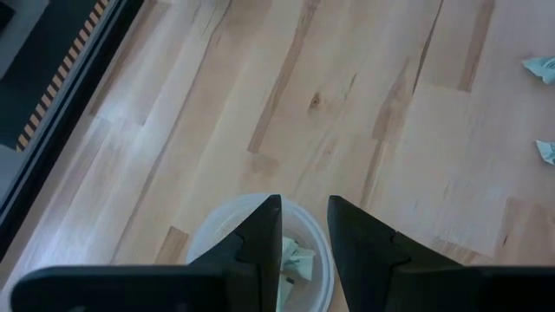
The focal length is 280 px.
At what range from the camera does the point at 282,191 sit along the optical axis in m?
0.26

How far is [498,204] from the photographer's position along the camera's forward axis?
213 mm

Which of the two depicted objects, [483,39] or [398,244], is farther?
[483,39]

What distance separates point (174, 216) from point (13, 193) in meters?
0.20

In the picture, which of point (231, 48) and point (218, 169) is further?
point (231, 48)

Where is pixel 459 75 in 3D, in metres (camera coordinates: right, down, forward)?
(0.159, -0.073, 0.246)

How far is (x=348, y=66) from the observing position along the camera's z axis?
0.28m

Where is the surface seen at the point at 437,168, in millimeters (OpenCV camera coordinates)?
(130, 8, 230)

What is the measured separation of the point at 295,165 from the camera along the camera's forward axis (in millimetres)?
261

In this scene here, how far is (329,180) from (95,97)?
30.8cm

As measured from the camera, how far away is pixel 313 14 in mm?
302

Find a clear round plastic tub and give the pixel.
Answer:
[217,238]

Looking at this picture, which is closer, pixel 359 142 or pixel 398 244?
pixel 398 244

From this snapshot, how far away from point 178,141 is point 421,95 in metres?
0.24

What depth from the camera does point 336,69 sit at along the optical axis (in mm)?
277

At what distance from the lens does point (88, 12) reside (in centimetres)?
172.6

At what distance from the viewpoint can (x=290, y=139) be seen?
0.883ft

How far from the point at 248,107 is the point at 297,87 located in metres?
0.05
